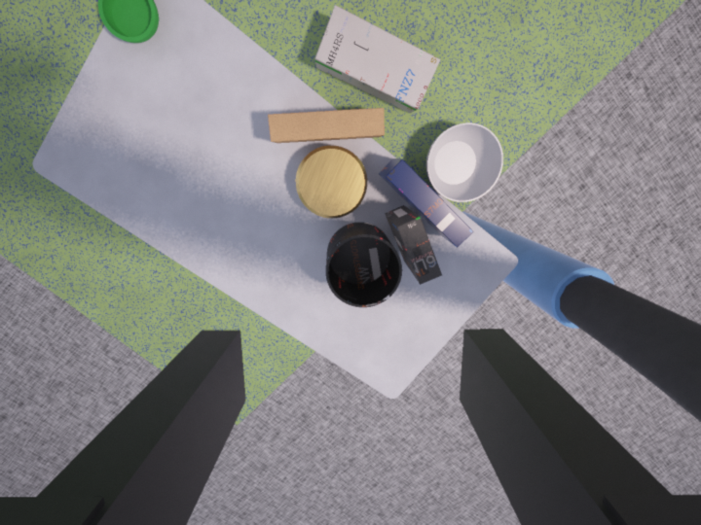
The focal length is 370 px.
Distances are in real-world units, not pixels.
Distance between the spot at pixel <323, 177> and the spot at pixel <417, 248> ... 13.7 cm
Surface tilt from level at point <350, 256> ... 0°
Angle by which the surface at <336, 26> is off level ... 0°
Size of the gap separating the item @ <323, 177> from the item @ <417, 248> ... 3.7 cm
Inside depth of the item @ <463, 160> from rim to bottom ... 3.7 cm
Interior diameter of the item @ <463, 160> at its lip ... 8.5 cm
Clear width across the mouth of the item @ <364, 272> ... 8.1 cm
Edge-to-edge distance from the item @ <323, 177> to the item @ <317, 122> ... 0.6 cm
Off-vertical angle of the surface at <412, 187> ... 90°
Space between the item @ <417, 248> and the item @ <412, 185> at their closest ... 0.5 cm
